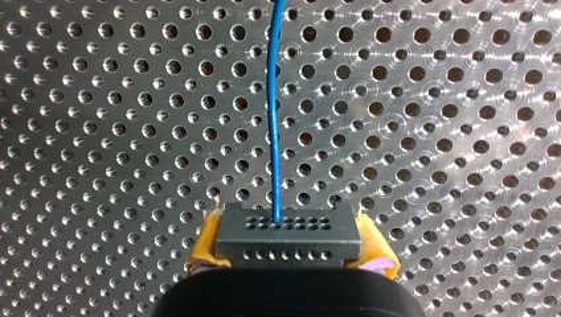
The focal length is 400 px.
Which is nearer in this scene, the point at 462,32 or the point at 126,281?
the point at 462,32

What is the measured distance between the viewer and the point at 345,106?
235 millimetres

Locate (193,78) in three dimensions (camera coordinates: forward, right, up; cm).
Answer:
(23.9, -5.3, 5.5)

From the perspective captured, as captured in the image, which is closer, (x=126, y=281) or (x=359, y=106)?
(x=359, y=106)

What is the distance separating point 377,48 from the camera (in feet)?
0.72

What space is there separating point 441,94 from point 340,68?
58mm

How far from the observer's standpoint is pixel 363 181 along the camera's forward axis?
9.70 inches

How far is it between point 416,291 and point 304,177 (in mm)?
109

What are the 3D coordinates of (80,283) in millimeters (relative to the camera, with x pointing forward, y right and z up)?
(307, -155, -87)

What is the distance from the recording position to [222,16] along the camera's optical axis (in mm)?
227

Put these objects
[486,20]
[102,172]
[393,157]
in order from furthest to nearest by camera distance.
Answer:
[102,172]
[393,157]
[486,20]

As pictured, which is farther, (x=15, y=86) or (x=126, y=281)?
(x=126, y=281)

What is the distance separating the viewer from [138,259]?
294mm

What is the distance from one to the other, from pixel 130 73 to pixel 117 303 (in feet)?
0.59

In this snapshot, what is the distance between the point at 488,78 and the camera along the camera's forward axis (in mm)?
219

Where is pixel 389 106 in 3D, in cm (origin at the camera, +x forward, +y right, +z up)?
(22.8, 6.2, 3.6)

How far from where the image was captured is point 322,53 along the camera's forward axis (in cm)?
22.4

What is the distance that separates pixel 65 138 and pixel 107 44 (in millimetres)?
72

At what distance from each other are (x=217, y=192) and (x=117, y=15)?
0.12 metres

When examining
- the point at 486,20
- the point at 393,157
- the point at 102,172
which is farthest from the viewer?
the point at 102,172

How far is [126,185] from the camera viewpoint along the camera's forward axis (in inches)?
10.78

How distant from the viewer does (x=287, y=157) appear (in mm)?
249

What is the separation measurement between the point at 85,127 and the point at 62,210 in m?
0.07
